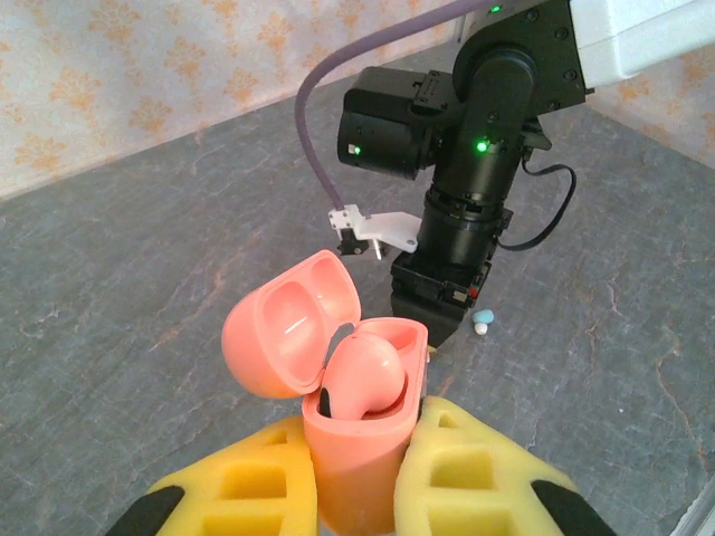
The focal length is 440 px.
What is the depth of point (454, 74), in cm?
24.9
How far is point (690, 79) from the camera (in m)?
0.636
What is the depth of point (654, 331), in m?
0.443
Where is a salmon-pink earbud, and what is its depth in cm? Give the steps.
Position in the image: (363, 379)
Endpoints: (325, 371), (403, 384)
Apparent size = sqrt((403 - 325)^2 + (384 - 371)^2) = 79 px
Real size: about 1.5 cm
Depth = focal length * real size / apparent size = 440 * 1.5 / 79 = 8.4 cm
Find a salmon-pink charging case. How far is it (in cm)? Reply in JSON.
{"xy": [257, 332], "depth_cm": 7.4}
